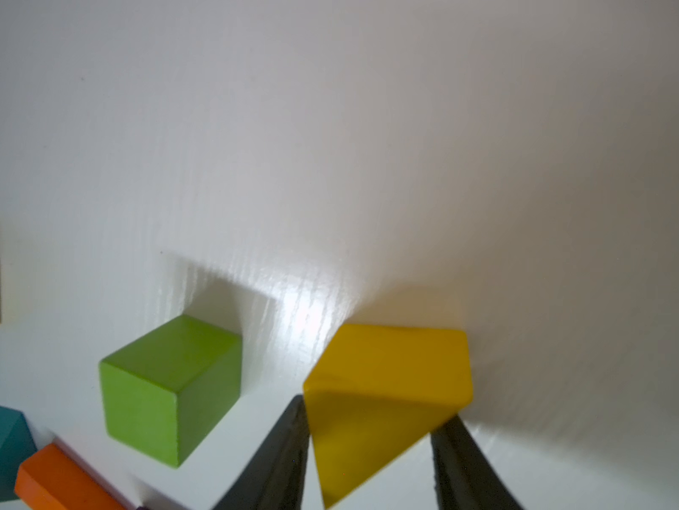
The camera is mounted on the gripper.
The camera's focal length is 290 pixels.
Check whether the distance from the camera to the yellow wedge located at x=392, y=366 exceeds 200 mm. (Y/N)
Answer: N
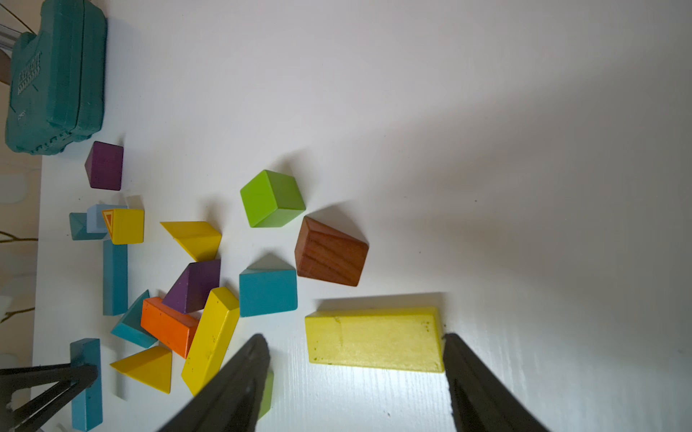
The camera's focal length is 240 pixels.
Check whether the distance from the camera to the yellow bar located at x=375, y=347 exceeds 90 mm. (Y/N)
Answer: Y
